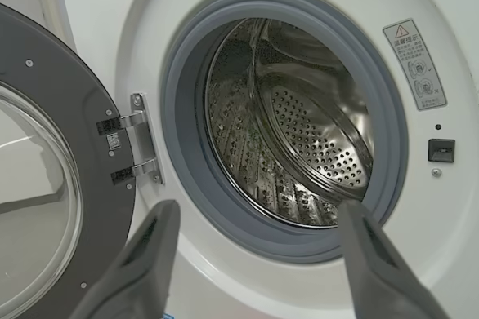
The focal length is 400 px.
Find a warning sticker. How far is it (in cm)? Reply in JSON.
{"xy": [400, 32], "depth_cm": 34.3}
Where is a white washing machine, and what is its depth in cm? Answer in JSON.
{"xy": [329, 2], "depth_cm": 37.1}
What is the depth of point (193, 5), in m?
0.459
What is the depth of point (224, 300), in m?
0.595
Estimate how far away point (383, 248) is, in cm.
8.9
